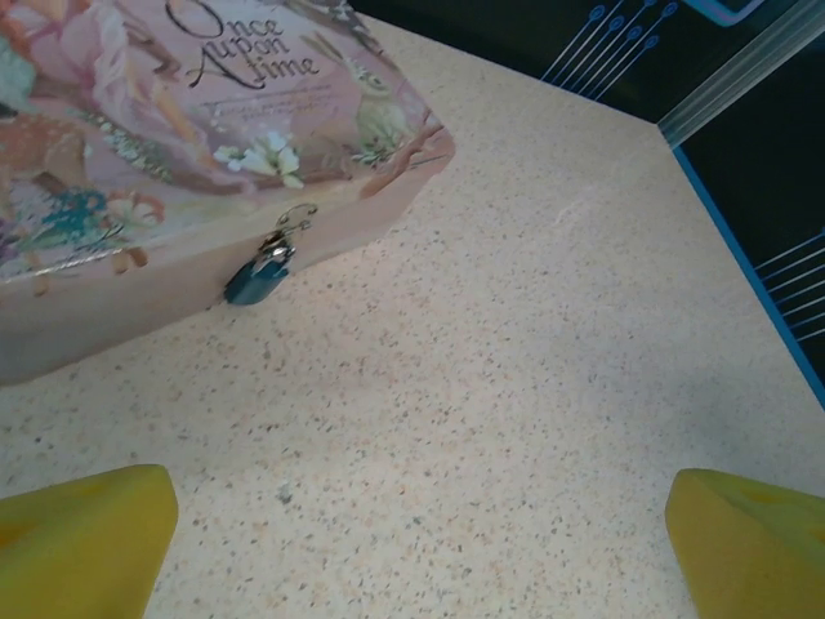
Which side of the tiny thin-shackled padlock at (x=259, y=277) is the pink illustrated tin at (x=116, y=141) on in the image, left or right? left
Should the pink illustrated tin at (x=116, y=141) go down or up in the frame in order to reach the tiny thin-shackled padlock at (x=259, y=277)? down
